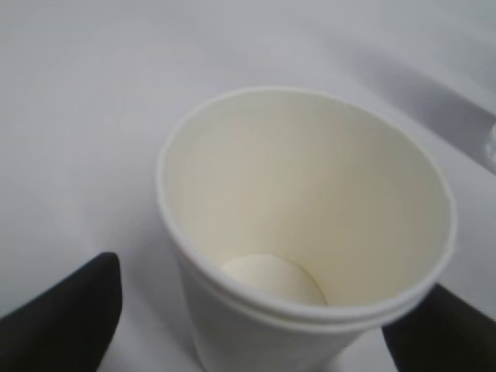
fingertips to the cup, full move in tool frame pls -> 13 millimetres right, then 22 millimetres up, then 27 millimetres forward
